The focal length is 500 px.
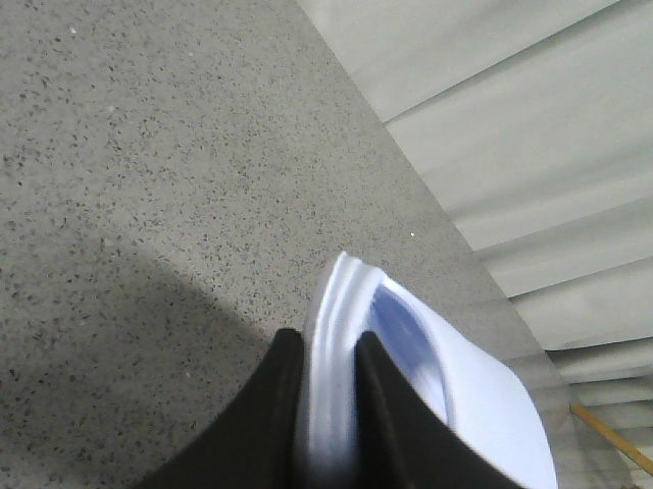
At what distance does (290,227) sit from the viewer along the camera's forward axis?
0.373m

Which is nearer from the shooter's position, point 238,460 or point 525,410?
point 238,460

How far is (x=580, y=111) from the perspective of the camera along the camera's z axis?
0.551 m

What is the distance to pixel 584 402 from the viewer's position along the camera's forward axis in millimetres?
1023

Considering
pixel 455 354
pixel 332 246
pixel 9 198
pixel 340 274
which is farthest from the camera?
pixel 332 246

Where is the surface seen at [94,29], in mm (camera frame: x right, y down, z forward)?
(-127, -107, 277)

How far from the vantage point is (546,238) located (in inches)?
28.02

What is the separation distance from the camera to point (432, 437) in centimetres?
7.4

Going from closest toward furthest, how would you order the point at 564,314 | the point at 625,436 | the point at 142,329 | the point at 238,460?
the point at 238,460 < the point at 142,329 < the point at 564,314 < the point at 625,436

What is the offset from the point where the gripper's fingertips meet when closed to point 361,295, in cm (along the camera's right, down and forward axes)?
(0.9, -1.6, 0.3)

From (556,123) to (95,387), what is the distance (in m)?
0.527

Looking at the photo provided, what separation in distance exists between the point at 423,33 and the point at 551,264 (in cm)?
39.8

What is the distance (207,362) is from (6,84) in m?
0.165

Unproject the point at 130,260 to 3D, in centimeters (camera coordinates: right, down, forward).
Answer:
(-9.9, 1.8, 25.3)

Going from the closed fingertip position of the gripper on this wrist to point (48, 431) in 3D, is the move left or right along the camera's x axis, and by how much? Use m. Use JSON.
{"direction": "left", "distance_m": 0.109}

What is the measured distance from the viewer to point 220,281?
0.982ft

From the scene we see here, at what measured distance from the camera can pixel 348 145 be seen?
49.2 cm

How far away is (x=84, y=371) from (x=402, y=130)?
17.82 inches

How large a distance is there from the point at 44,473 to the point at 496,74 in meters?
0.498

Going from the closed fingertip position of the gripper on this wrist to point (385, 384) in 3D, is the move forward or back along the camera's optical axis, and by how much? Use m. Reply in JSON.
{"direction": "back", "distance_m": 0.028}

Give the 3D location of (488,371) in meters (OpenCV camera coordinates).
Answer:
(0.051, 0.046, 0.159)

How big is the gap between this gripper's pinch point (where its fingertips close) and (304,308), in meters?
0.244

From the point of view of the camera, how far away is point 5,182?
0.705 feet

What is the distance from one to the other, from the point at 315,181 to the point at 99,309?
22.4 cm

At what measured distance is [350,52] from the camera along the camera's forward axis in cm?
52.6

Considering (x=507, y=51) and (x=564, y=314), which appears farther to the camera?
(x=564, y=314)
